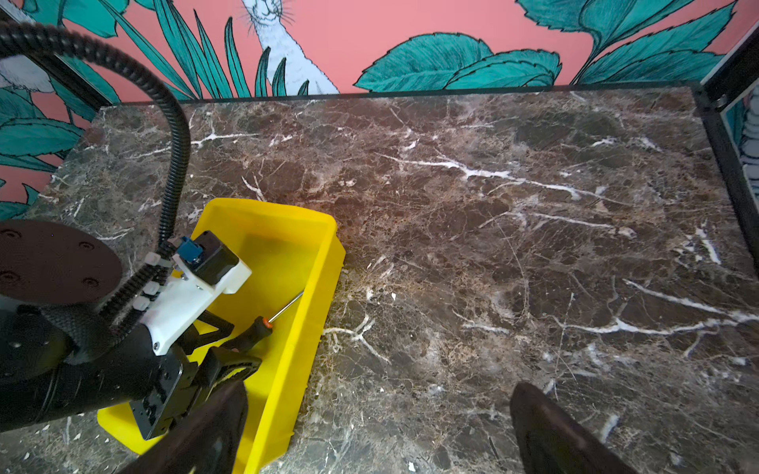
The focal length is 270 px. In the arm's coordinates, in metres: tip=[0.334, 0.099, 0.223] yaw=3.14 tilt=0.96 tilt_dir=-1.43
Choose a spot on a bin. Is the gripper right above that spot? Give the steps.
Bin: pixel (320, 288)
Going straight down, the gripper lands at: (412, 391)
Error right in the picture ≈ -0.084 m
Error up in the picture ≈ 0.088 m
Picture right, in the arm's axes = (cos(yaw), sin(yaw)) = (cos(3.14), sin(3.14)) = (-1.000, 0.002)
Picture up, in the arm's axes = (-sin(yaw), cos(yaw)) = (-0.002, -1.000)
Move = error right × picture right + error up × picture up = -0.084 × (-1.000, 0.002) + 0.088 × (-0.002, -1.000) = (0.084, -0.088) m
New position = tip + move = (0.334, 0.099) + (0.084, -0.088) = (0.418, 0.011) m
Length of the move = √(0.084² + (-0.088)²) = 0.122 m
Lined up (within 0.02 m)? 0.122 ≥ 0.02, so no
